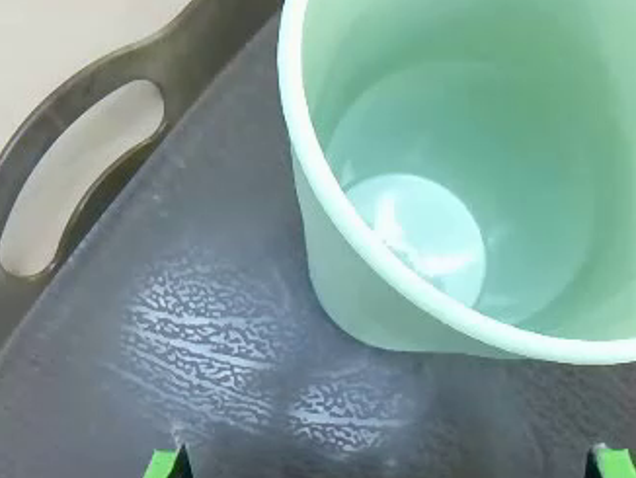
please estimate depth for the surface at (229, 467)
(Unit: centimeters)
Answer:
The range from the camera to the surface at (229, 467) is 23.6 centimeters.
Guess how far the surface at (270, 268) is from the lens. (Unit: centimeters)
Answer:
The surface at (270, 268) lies at roughly 25.1 centimeters from the camera.
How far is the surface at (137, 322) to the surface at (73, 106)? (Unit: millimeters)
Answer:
distance from the surface at (137, 322) to the surface at (73, 106) is roughly 79 millimeters
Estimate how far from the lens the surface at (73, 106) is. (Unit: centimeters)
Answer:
From the lens, the surface at (73, 106) is about 23.4 centimeters away.
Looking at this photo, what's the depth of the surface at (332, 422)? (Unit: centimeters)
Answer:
The surface at (332, 422) sits 24.1 centimeters from the camera.
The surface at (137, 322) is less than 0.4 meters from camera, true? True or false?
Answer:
True
